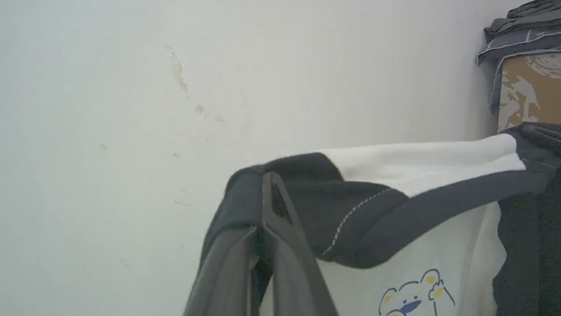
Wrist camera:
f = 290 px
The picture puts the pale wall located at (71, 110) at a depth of 42.2cm.
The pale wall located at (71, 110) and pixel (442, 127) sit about 90.0cm from each other.
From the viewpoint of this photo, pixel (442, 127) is 85.6cm away.
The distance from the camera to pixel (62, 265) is 45.5cm.
